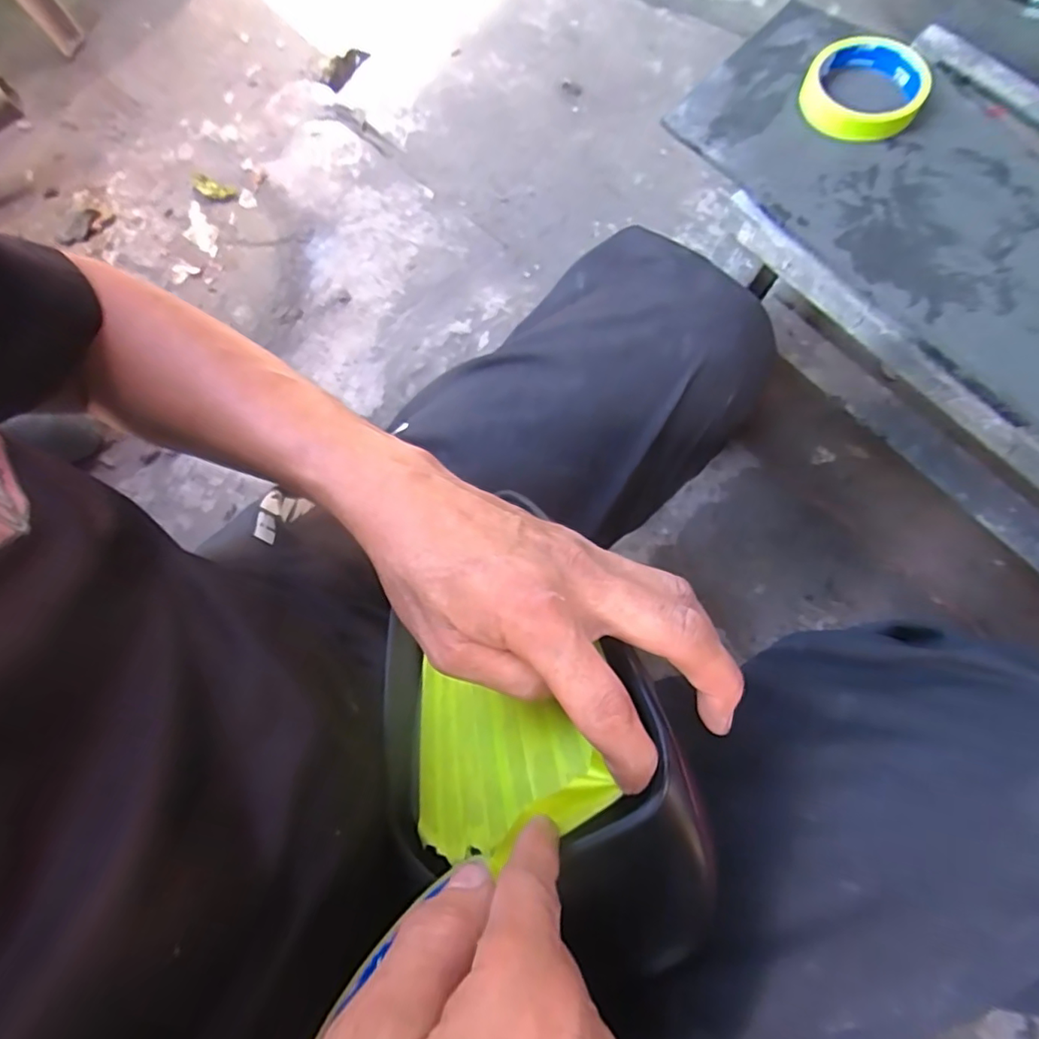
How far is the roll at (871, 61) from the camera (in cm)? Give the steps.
Edge pixels: (799, 89), (931, 88)
Physical span ≈ 10.6 cm
Span in the image = √((931 − 799)² + (89 − 88)²) = 132 px
Focal length ≈ 570 px
Depth = focal length × physical span / span in the image = 570 × 10.6 / 132 = 45.8 cm
